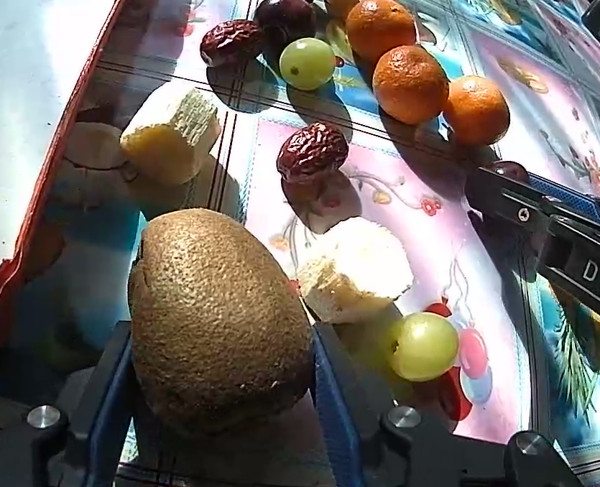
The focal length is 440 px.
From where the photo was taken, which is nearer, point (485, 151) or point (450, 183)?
point (450, 183)

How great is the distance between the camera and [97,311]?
0.123 m

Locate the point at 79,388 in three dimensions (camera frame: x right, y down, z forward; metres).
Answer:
(-0.045, 0.031, 0.082)

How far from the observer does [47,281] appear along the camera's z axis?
0.395 feet

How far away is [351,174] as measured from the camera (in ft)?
0.589

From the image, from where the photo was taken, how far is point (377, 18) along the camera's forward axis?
19.5 centimetres

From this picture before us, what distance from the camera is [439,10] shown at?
277 millimetres

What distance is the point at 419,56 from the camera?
184mm

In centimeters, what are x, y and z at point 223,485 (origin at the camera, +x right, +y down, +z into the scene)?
(-1.9, 7.0, 11.3)

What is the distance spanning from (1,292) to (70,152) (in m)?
0.071

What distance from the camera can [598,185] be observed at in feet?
0.848

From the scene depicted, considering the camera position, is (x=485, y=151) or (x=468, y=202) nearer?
(x=468, y=202)

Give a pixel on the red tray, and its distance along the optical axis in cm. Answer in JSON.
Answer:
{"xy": [57, 134], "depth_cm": 10.8}

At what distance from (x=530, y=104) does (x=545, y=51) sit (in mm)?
112

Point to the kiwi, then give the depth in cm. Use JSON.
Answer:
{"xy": [219, 319], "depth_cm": 9.8}

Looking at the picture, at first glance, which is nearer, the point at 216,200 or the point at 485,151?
the point at 216,200

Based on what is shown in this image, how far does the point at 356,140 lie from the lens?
19.0 cm

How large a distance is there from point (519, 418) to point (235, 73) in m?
0.192

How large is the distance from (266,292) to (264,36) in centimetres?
12.8
